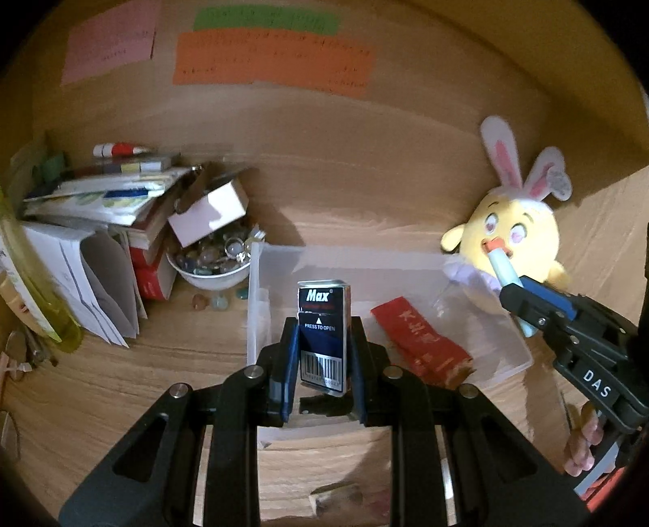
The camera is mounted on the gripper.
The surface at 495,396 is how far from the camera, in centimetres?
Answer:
About 21.1 centimetres
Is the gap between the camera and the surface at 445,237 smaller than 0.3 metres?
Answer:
Nope
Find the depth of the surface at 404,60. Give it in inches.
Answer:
About 7.7 inches
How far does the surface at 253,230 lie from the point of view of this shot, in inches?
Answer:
About 10.2 inches
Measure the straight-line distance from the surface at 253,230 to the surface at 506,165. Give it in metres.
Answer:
About 0.346 metres
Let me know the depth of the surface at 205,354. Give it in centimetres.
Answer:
About 20.6 centimetres
